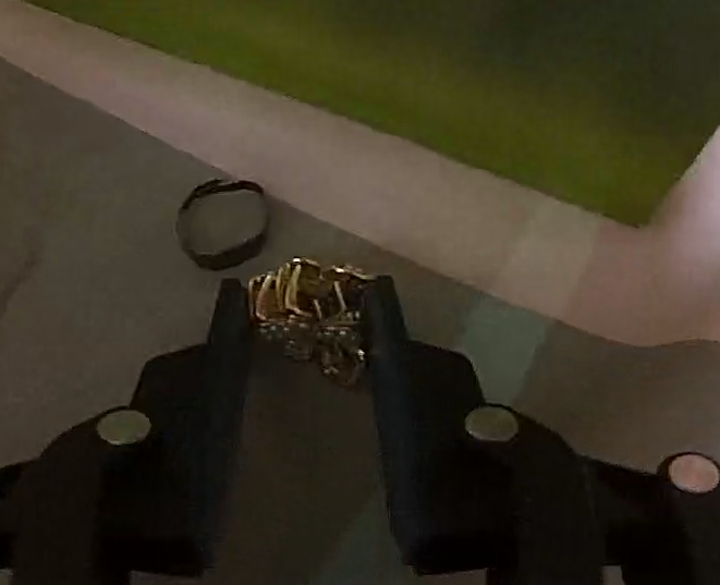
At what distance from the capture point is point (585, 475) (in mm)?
72

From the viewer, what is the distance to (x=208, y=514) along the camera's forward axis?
0.231 feet

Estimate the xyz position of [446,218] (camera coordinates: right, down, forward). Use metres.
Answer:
(0.018, -0.015, 0.142)

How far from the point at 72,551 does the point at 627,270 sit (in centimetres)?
12.0

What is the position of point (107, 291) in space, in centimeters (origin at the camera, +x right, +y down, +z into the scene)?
(-5.2, 0.1, 13.3)

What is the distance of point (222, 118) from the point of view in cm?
14.9

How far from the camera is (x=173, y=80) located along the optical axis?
15.3 cm

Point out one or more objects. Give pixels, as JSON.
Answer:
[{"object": "black ring", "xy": [221, 220]}]

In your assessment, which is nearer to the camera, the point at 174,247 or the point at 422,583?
the point at 422,583

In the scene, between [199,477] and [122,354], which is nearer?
[199,477]

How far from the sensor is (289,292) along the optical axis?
120mm

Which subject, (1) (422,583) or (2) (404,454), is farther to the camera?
(1) (422,583)

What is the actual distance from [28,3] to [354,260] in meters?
0.120

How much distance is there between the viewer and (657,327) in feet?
0.439

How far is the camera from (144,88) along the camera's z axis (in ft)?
0.497

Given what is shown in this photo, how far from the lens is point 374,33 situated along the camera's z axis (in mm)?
120

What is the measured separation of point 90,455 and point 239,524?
5.3 centimetres

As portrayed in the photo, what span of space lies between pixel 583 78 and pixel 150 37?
4.12 inches
